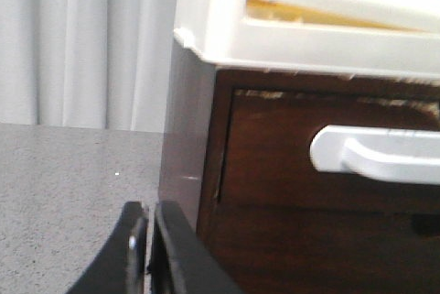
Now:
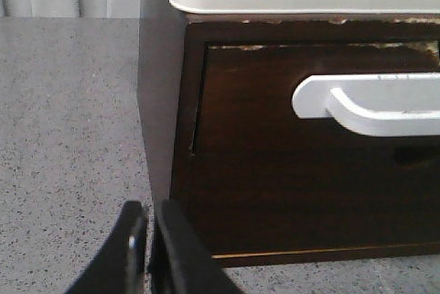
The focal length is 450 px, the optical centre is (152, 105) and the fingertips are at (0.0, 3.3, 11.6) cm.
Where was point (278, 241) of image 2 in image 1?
out of view
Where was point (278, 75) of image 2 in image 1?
[297, 124]
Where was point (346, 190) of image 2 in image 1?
[368, 259]
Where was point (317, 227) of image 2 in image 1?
out of view
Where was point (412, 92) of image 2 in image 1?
[420, 150]
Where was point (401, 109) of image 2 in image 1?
[411, 154]
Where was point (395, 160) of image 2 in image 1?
[414, 230]
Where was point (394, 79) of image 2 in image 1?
[401, 136]
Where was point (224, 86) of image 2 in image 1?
[248, 132]
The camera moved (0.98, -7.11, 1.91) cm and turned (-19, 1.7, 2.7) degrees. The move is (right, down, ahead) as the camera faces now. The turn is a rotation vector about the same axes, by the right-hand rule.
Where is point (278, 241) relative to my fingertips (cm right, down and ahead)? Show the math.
Same point in image 1: out of view, so can't triangulate
Depth: about 34.7 cm
Right of the camera = (x - centre x) * depth / focal length = (278 - 152) * 34.7 / 450 = 9.7 cm
Down from the camera = (y - centre y) * depth / focal length = (241 - 105) * 34.7 / 450 = 10.5 cm
From the fingertips = (right, down, depth) - fingertips = (9.7, 10.5, 34.7) - (0.0, 3.3, 11.6) = (9.7, 7.2, 23.1) cm
Between the fingers? no
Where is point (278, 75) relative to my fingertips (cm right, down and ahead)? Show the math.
Same point in image 1: (297, 124)
Lens distortion: small
Without the rotation = (297, 124) rotated by (19, -1.7, -2.7) degrees = (286, -35)
Disparity in y = -35 - 75 = -110 px
Pixels from centre = -35 - 105 = -140 px
Depth = (focal length * move down - pixels from centre * move ahead) / disparity = (450 * (-7.11) - (-140) * 1.91) / (-110) = (-3199.5 - (-267.4)) / (-110) = -2932.1 / (-110) = 26.7 cm
Right of the camera = (x - centre x) * depth / focal length = (278 - 152) * 26.7 / 450 = 7.5 cm
Down from the camera = (y - centre y) * depth / focal length = (75 - 105) * 26.7 / 450 = -1.8 cm
From the fingertips = (right, down, depth) - fingertips = (7.5, -1.8, 26.7) - (0.0, 3.3, 11.6) = (7.5, -5.1, 15.1) cm
Between the fingers? no
